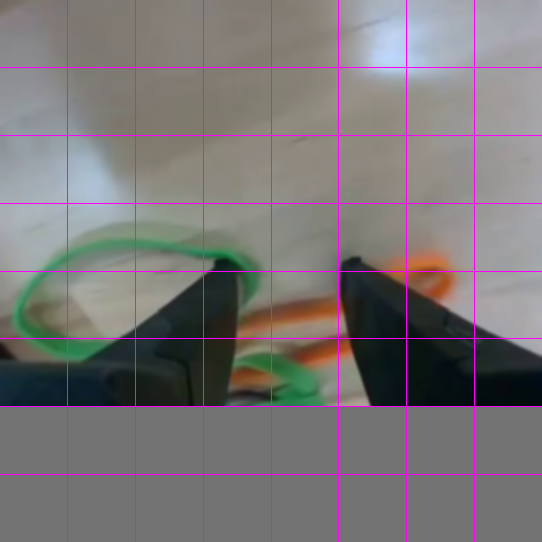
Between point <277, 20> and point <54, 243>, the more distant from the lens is point <54, 243>.
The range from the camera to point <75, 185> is 0.103 m.
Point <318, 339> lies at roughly 0.126 m from the camera.
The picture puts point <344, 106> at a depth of 0.092 m.
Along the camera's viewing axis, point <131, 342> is 0.062 m out.
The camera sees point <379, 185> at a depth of 0.101 m.
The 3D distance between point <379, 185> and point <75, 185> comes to 0.077 m.
